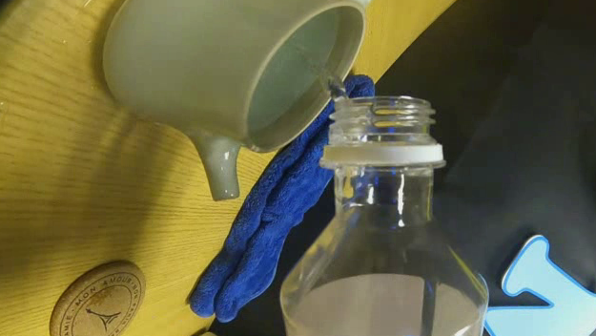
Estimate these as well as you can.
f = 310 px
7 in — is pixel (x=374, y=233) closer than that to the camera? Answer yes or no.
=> yes
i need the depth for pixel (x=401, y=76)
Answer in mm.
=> 434
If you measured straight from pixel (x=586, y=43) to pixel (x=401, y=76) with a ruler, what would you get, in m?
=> 0.409
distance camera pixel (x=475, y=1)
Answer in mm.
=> 425
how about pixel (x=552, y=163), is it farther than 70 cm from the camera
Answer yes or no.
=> no
